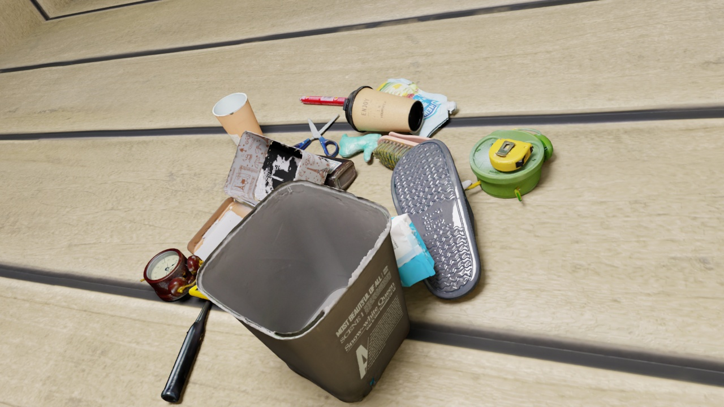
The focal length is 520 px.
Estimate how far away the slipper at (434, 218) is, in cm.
80.2
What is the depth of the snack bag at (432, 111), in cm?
105.8
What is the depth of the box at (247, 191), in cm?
93.9
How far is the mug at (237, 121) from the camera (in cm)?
111.4
